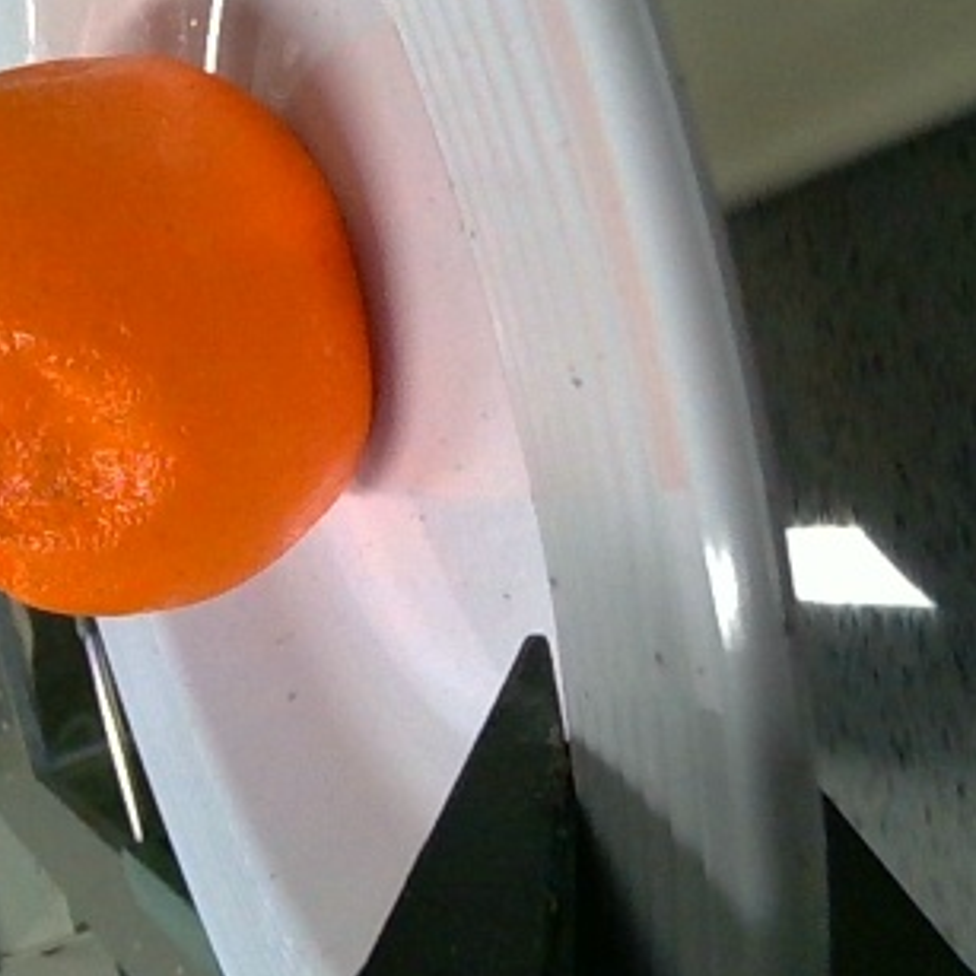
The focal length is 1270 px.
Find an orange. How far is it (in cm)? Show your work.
Location: (103, 246)
Endpoints: (65, 62), (176, 604)
Size in the image = sqrt((176 - 65)^2 + (604 - 62)^2) = 553 px
Physical size: about 6.6 cm
Distance = focal length * physical size / size in the image = 1270 * 6.6 / 553 = 15.2 cm
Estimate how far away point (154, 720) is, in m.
0.23
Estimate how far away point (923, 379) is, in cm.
17.6
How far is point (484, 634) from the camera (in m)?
0.16
